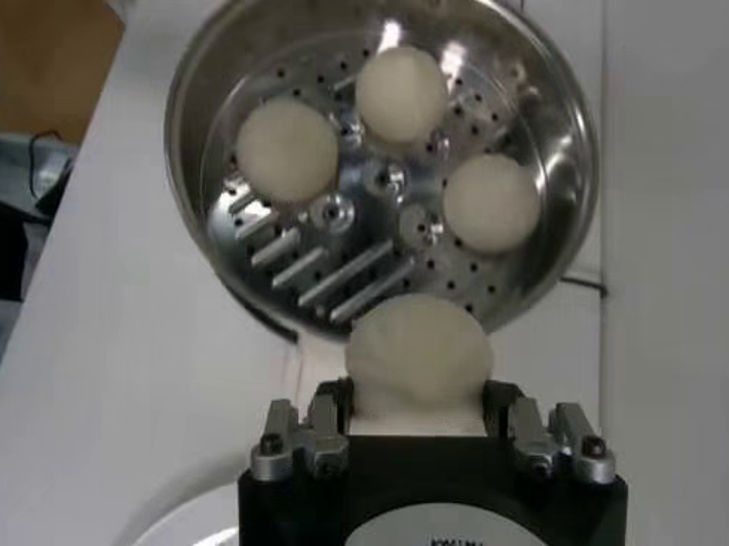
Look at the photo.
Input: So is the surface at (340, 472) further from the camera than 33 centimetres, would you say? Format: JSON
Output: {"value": false}
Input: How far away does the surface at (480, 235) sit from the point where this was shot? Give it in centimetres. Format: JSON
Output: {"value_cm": 37.0}
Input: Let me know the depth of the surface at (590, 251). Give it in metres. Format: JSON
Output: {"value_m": 0.554}
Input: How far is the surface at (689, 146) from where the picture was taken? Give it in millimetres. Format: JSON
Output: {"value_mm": 441}
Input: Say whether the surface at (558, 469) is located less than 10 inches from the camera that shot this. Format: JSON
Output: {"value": true}
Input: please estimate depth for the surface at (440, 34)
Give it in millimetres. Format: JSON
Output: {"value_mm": 420}
